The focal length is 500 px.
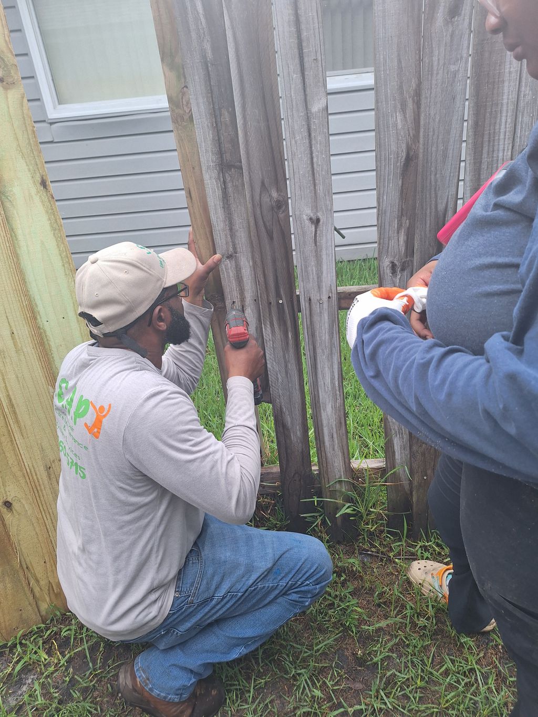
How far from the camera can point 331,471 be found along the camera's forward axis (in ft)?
7.61

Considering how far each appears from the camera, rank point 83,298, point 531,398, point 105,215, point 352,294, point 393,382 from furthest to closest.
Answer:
point 105,215 > point 352,294 > point 83,298 > point 393,382 > point 531,398

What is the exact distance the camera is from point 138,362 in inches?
62.7

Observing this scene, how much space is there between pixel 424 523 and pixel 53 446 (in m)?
1.74

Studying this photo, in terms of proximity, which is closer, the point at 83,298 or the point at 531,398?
the point at 531,398

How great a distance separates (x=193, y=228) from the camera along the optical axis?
1.93 meters

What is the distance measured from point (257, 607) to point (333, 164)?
17.0 ft

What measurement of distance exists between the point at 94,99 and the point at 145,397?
543 cm

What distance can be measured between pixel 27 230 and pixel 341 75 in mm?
4971

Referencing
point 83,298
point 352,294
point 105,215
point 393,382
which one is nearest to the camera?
point 393,382

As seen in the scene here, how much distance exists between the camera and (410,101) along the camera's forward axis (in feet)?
5.54

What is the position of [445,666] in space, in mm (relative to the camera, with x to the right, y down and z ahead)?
(670, 1167, 1884)

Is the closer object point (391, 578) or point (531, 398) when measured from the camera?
point (531, 398)

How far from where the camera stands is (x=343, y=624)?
6.81 ft

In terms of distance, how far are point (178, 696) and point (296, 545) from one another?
65cm

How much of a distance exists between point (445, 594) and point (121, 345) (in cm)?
164

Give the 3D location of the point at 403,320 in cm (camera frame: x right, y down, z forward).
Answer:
(32, -9, 117)

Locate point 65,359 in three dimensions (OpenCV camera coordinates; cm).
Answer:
(-70, 0, 172)

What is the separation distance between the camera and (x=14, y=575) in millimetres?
2121

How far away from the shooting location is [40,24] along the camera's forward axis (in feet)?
17.3

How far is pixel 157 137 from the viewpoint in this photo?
562 centimetres

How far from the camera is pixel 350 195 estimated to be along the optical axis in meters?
6.02
